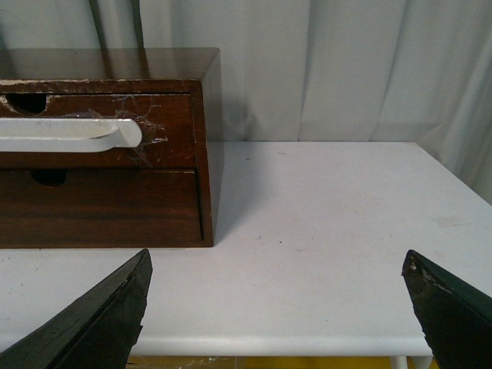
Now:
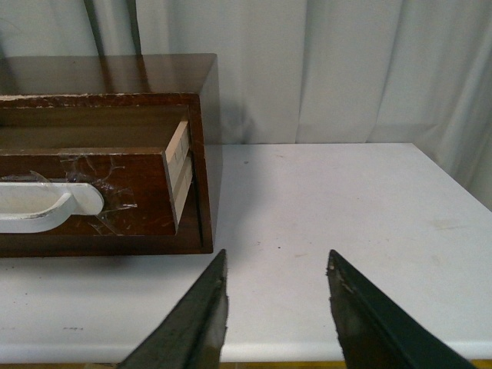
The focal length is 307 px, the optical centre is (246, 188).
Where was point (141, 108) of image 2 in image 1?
[142, 95]
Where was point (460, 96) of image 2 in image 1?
[464, 94]
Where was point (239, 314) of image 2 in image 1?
[239, 307]
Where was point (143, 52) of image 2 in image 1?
[145, 46]
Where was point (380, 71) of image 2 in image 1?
[384, 68]
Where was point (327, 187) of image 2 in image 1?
[330, 183]
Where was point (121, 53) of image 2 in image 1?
[124, 46]
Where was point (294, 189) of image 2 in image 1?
[295, 185]
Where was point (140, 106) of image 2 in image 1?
[141, 93]
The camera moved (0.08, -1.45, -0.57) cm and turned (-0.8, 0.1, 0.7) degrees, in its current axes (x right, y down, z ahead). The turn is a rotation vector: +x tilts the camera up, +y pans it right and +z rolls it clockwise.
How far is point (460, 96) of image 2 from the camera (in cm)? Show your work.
Same point in image 1: (464, 94)
Lens distortion: small
Corrected for the turn = (464, 94) rotated by (0.8, -0.1, -0.7) degrees = (463, 87)
Disparity in y = 87 − 96 = -9 px, too small to triangulate
Estimated depth ≈ 58.0 cm
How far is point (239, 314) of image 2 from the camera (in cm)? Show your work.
Same point in image 1: (239, 307)
Lens distortion: small
Corrected for the turn = (239, 307) rotated by (0.8, -0.1, -0.7) degrees = (240, 302)
Disparity in y = 302 − 314 = -12 px
Pixels from centre = 302 − 188 = 114 px
Depth = (focal length × move down − pixels from centre × move ahead) / disparity = (307 × (-1.45) − 114 × (-0.57)) / (-12) = (-445.15 − (-64.98)) / (-12) = -380.17 / (-12) = 31.7 cm
